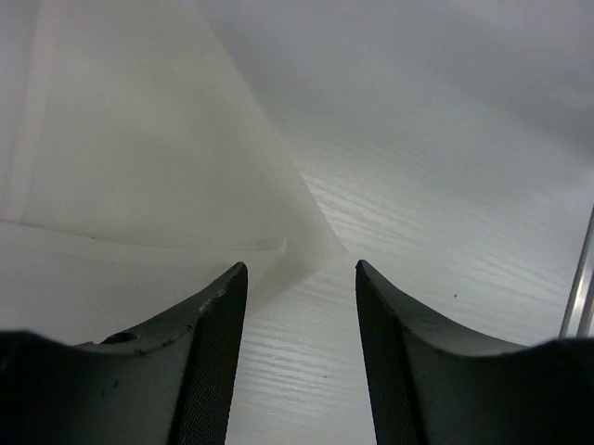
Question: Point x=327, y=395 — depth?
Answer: 20.6 centimetres.

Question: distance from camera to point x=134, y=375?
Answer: 5.2 centimetres.

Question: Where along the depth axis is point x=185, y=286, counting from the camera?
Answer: 18.5 centimetres.

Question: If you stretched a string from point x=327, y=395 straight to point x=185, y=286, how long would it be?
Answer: 10.1 centimetres.

